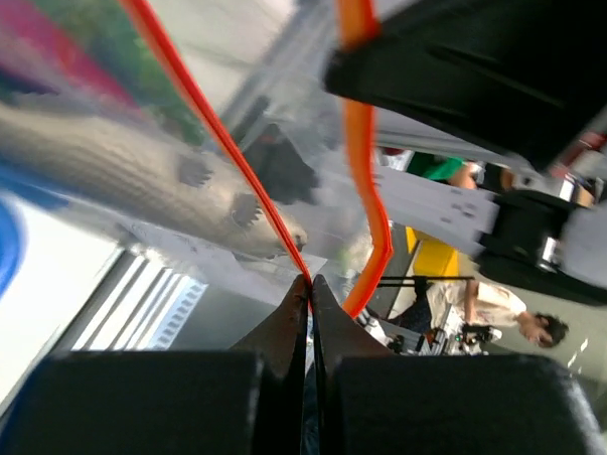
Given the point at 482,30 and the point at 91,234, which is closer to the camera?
the point at 482,30

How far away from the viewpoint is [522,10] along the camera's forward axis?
0.111 m

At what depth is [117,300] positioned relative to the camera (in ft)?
1.479

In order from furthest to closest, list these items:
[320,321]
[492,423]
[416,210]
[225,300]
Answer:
[225,300] → [416,210] → [320,321] → [492,423]

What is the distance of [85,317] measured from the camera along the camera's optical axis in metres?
0.424

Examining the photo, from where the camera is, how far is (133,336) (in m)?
0.477

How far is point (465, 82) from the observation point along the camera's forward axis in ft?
0.416

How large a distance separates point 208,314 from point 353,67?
1.664 ft

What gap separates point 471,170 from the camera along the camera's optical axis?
146.6 cm

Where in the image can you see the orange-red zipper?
(362, 149)

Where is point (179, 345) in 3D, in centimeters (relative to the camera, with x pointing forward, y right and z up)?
(54.4, -17.1, -16.3)

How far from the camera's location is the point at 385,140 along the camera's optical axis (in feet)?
2.635

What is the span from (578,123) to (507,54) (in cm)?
3.5

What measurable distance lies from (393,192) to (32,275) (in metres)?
0.373

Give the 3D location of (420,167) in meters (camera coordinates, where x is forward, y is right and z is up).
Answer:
(1.409, 0.424, 0.220)

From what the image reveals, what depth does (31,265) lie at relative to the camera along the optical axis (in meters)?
0.367

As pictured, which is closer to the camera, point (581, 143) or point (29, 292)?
point (581, 143)

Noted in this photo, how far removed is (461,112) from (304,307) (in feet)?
0.285
